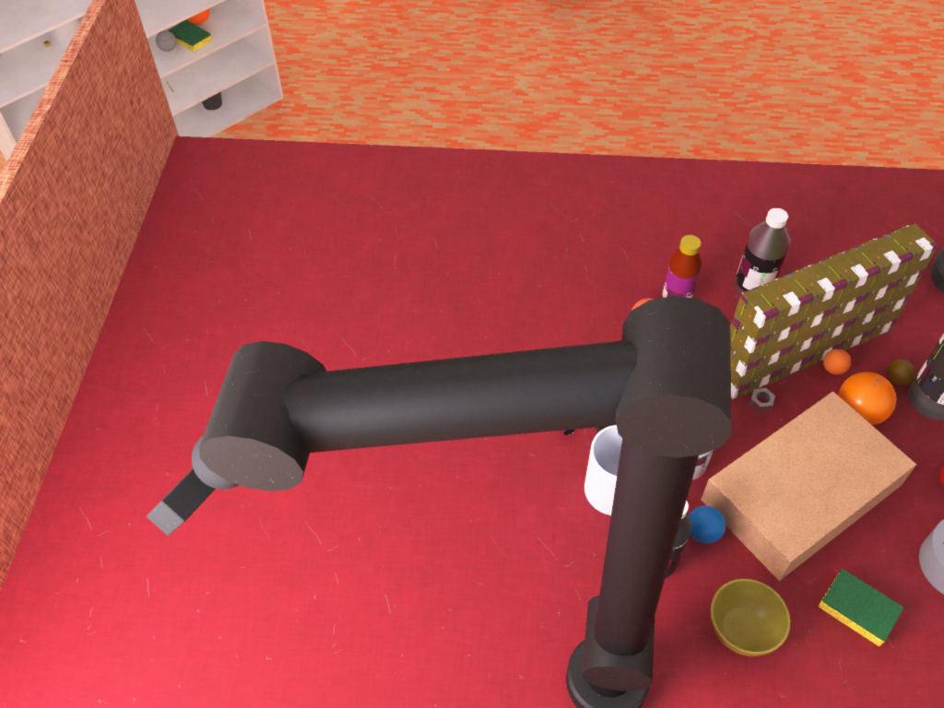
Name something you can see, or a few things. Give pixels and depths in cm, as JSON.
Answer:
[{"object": "box", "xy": [807, 484], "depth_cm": 130.4}]

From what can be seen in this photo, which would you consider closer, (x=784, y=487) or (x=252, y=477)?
(x=252, y=477)

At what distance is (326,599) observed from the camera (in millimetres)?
1277

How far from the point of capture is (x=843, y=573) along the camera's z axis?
1266 millimetres

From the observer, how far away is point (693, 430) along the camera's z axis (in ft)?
2.138

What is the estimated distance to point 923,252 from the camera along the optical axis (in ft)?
4.491

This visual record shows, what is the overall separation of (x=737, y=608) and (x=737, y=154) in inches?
74.83

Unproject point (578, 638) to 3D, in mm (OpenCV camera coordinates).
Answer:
(138, 368, 1243)

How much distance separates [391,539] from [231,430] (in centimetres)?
68.8

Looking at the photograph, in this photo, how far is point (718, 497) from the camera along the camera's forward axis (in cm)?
131.3

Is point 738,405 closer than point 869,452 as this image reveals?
No

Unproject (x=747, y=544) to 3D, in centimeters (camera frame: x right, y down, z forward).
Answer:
(37.5, 26.0, 131.0)

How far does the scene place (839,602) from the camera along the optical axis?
1.243 meters

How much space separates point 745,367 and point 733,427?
0.324ft

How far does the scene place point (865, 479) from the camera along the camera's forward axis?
4.291ft

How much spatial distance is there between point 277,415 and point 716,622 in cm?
77.6

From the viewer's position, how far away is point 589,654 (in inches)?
42.03

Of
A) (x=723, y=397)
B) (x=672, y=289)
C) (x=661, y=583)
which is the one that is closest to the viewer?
(x=723, y=397)
